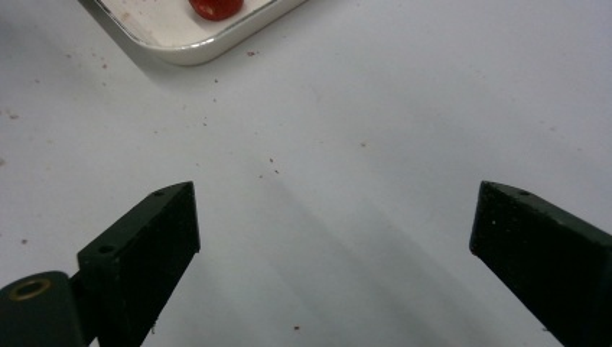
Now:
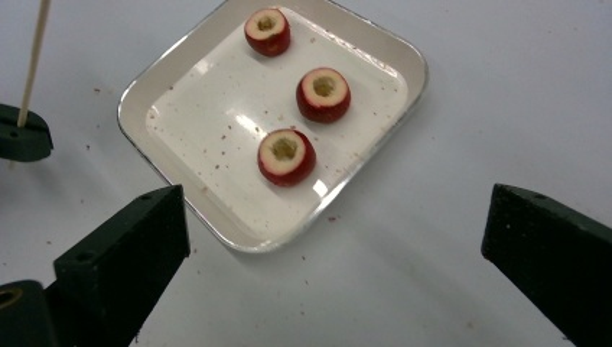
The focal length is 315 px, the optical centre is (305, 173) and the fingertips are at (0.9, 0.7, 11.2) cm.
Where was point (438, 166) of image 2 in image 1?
[358, 25]
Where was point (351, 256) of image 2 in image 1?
[263, 84]
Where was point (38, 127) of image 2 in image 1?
out of view
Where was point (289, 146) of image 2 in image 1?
out of view
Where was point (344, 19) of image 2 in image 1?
out of view
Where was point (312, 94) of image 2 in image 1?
out of view
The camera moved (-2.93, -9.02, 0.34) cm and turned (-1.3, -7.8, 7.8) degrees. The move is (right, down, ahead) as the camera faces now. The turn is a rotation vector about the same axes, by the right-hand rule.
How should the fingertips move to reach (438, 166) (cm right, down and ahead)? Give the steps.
In image 1: (358, 25)
Lens distortion: small
Corrected for the turn = (358, 25) rotated by (1.3, 7.8, -7.8) degrees = (382, 3)
Parallax in y = 3 - 166 = -163 px
Pixels from centre = 3 - 173 = -170 px
Depth = (focal length * move down - pixels from centre * move ahead) / parallax = (315 * (-9.02) - (-170) * 0.34) / (-163) = (-2841.3 - (-57.8)) / (-163) = -2783.5 / (-163) = 17.1 cm
Right of the camera = (x - centre x) * depth / focal length = (438 - 305) * 17.1 / 315 = 7.2 cm
Down from the camera = (y - centre y) * depth / focal length = (166 - 173) * 17.1 / 315 = -0.4 cm
Offset = (right, down, depth) - fingertips = (7.2, -0.4, 17.1) - (0.9, 0.7, 11.2) = (6.3, -1.1, 5.9) cm
Between the fingers? no
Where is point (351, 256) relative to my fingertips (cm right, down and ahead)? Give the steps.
In image 1: (263, 84)
Lens distortion: small
Corrected for the turn = (263, 84) rotated by (1.3, 7.8, -7.8) degrees = (294, 81)
Parallax in y = 81 - 256 = -175 px
Pixels from centre = 81 - 173 = -92 px
Depth = (focal length * move down - pixels from centre * move ahead) / parallax = (315 * (-9.02) - (-92) * 0.34) / (-175) = (-2841.3 - (-31.28)) / (-175) = -2810.02 / (-175) = 16.1 cm
Right of the camera = (x - centre x) * depth / focal length = (351 - 305) * 16.1 / 315 = 2.4 cm
Down from the camera = (y - centre y) * depth / focal length = (256 - 173) * 16.1 / 315 = 4.2 cm
Offset = (right, down, depth) - fingertips = (2.4, 4.2, 16.1) - (0.9, 0.7, 11.2) = (1.5, 3.5, 4.9) cm
Between the fingers? no
